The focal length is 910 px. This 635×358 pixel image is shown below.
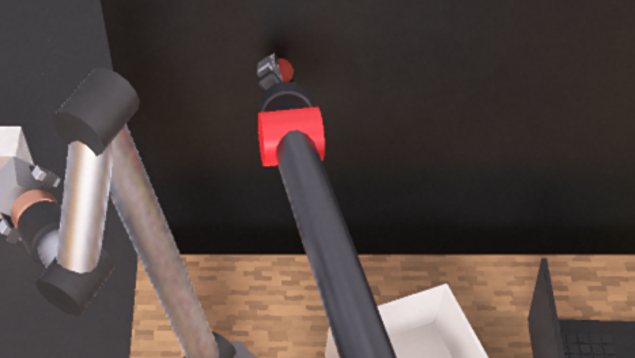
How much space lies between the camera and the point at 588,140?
1.584 metres

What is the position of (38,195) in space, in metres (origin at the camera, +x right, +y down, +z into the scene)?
(-0.368, 0.021, 1.170)

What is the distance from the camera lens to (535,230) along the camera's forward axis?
1.805 m

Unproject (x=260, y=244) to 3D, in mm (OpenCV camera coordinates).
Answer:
(-114, 130, 1807)

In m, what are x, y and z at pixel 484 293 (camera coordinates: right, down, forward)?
(0.285, 0.197, 1.601)

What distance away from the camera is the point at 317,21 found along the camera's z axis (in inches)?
52.16

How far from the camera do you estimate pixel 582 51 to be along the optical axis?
1406 mm

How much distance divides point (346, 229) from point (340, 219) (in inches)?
0.51

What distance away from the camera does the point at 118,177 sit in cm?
102.7

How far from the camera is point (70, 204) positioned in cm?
101.0

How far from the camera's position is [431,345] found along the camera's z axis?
5.027 feet

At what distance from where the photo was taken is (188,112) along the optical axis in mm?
1472

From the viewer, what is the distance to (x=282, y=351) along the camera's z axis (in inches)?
59.44
